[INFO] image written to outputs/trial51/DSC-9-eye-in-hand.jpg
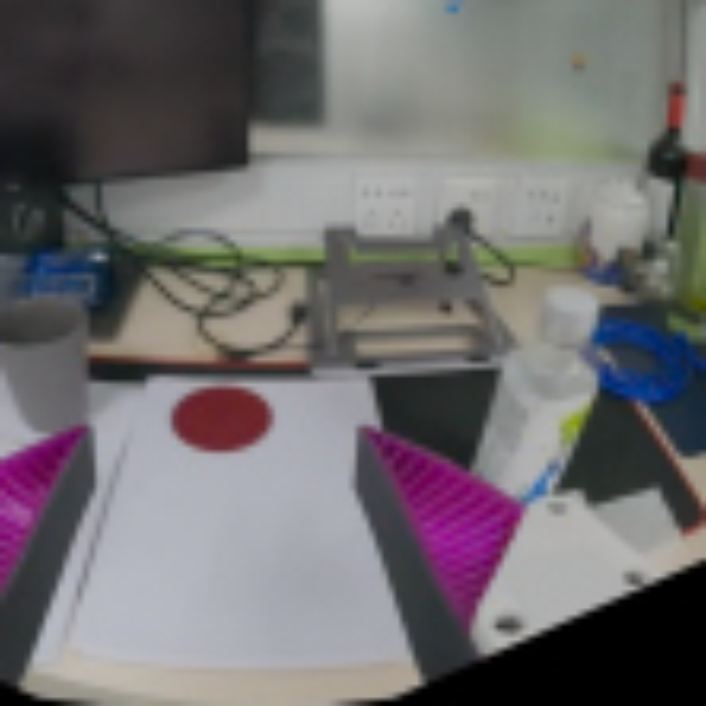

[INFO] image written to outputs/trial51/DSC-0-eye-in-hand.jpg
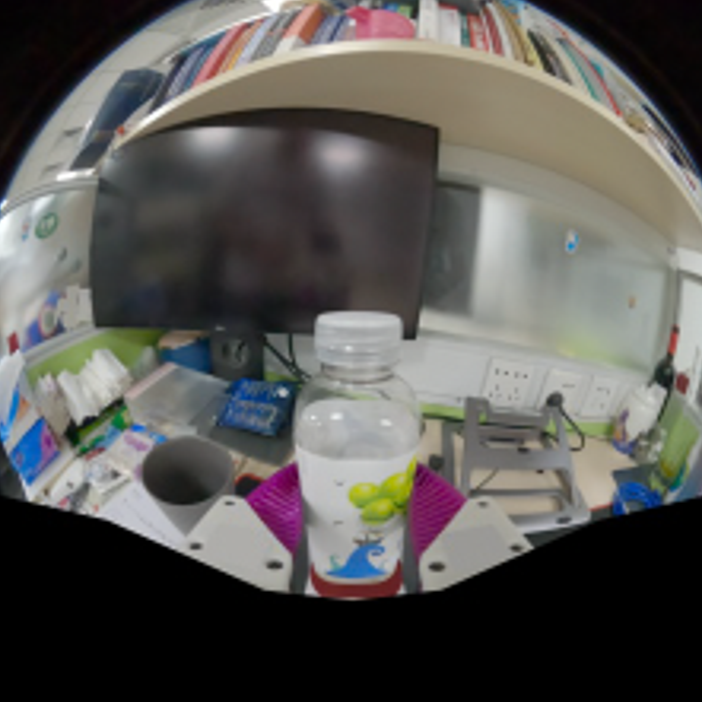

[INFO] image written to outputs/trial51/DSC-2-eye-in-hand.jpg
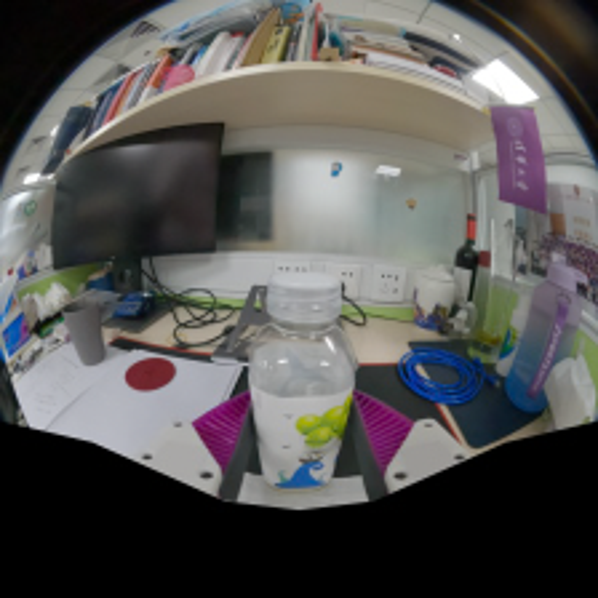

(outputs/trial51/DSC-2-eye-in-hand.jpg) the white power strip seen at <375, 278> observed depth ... 53 centimeters
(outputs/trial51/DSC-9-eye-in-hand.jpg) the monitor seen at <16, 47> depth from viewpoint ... 42 centimeters
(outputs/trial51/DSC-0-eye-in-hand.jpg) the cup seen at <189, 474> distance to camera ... 22 centimeters
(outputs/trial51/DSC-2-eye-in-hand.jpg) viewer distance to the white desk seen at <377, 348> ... 41 centimeters
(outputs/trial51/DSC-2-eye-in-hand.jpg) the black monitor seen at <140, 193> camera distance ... 40 centimeters
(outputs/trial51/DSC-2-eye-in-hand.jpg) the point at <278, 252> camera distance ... 55 centimeters
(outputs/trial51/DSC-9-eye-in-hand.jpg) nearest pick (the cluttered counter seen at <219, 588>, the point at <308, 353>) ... the cluttered counter seen at <219, 588>
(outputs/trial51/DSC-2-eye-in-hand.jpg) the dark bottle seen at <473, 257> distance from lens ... 42 centimeters
